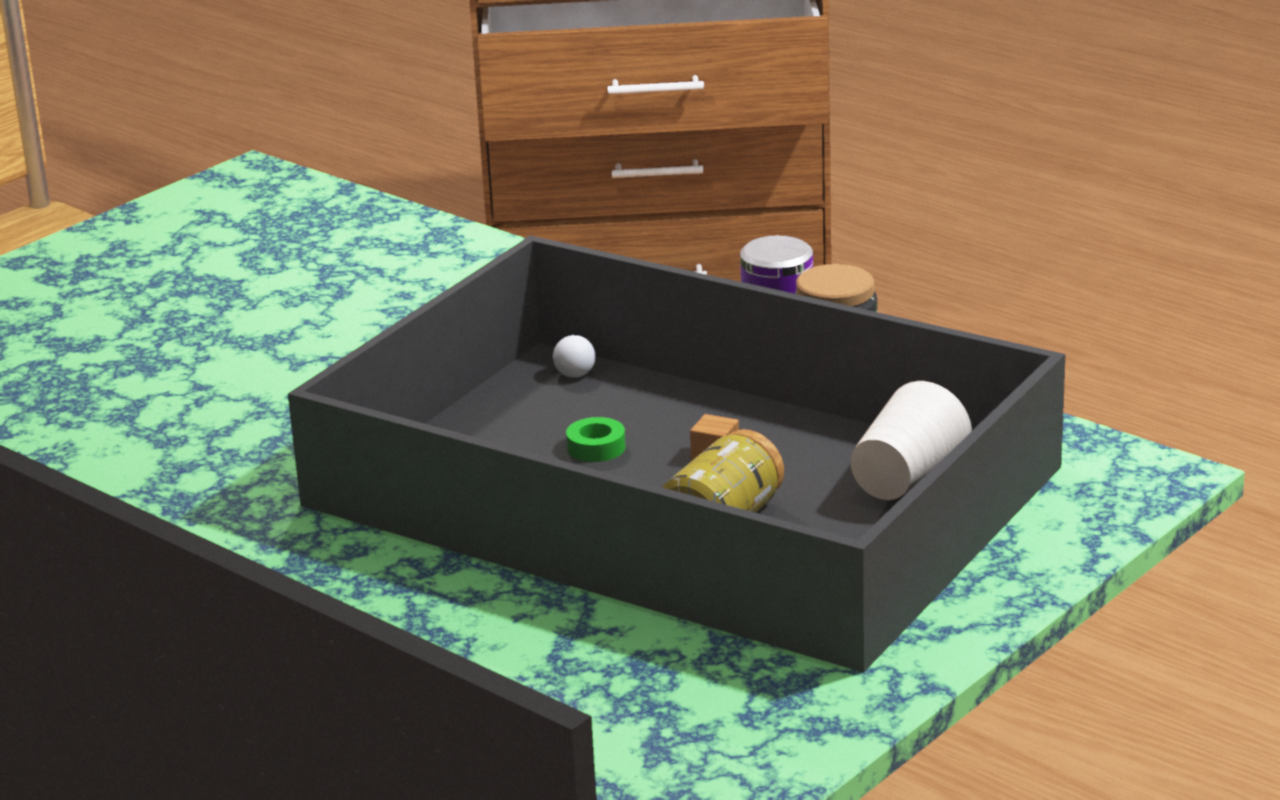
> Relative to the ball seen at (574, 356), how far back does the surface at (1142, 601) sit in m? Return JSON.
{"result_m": 0.86}
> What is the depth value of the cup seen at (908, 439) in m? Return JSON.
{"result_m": 2.44}
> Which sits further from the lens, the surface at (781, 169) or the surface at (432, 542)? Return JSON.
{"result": "surface at (781, 169)"}
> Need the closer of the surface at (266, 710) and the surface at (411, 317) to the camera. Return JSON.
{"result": "surface at (266, 710)"}
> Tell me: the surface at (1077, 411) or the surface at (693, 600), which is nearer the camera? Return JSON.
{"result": "surface at (693, 600)"}
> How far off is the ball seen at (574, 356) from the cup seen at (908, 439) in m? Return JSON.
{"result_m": 0.42}
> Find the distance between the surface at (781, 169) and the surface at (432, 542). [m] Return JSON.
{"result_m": 1.57}
